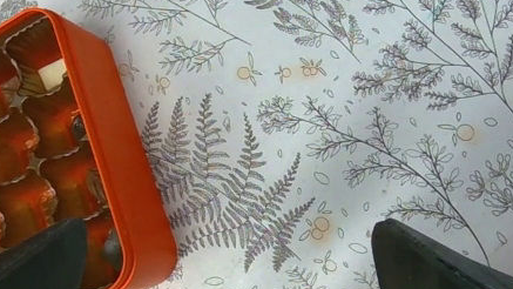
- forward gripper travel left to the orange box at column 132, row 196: 0.10 m.
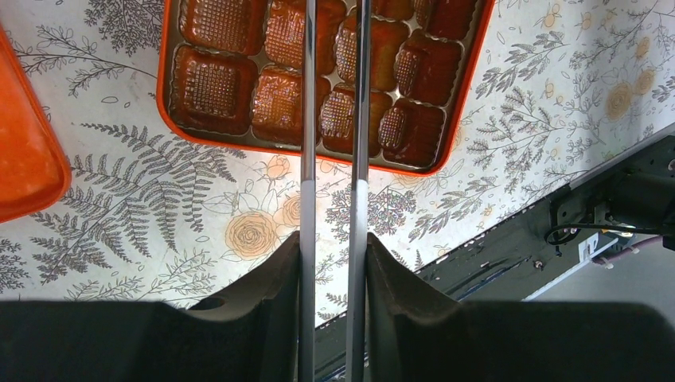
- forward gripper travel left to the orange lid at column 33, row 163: 0.06 m.
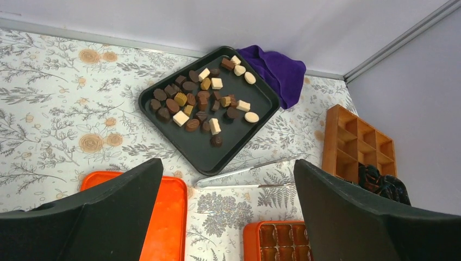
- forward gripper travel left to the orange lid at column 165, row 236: 0.05 m.
